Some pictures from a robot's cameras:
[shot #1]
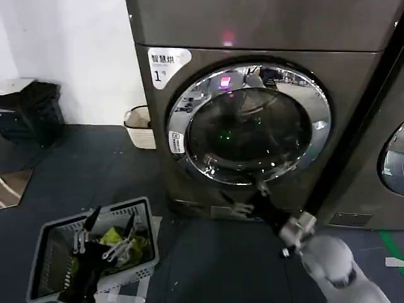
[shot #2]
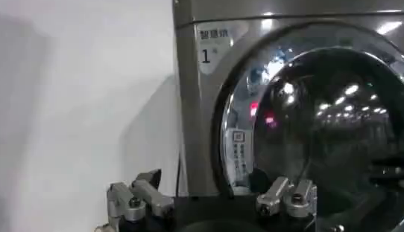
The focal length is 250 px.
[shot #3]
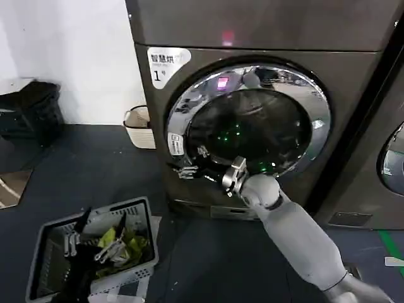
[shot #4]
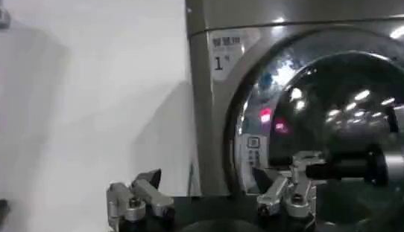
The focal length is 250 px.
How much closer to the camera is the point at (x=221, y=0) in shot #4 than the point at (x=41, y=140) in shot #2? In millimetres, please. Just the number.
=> 554
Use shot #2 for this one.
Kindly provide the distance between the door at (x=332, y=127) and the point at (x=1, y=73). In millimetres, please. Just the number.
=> 1453
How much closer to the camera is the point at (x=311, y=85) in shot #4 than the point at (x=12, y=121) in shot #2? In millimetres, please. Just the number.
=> 566
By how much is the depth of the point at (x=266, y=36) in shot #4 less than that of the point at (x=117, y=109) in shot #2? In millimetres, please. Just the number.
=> 612
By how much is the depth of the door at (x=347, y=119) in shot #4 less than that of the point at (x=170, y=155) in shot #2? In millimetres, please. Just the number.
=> 587
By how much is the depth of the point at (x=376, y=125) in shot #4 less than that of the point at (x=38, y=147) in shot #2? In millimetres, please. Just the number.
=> 566
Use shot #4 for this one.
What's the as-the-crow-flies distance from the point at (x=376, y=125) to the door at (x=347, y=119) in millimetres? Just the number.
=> 63
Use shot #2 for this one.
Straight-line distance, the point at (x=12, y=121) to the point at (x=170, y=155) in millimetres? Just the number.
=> 772
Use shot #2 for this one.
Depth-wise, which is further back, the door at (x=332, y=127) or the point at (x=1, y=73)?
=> point at (x=1, y=73)
